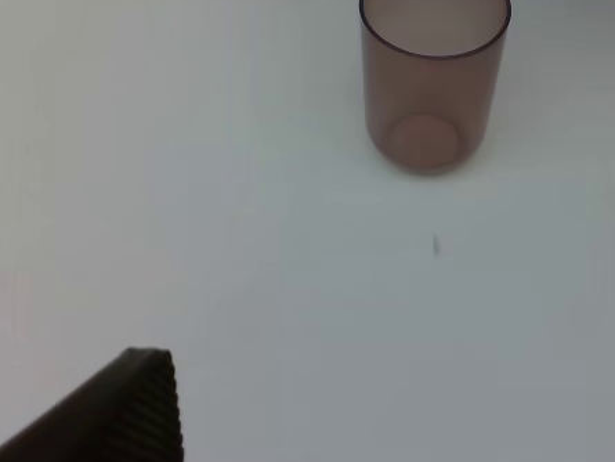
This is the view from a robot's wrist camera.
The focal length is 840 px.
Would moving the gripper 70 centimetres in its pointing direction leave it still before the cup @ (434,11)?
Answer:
No
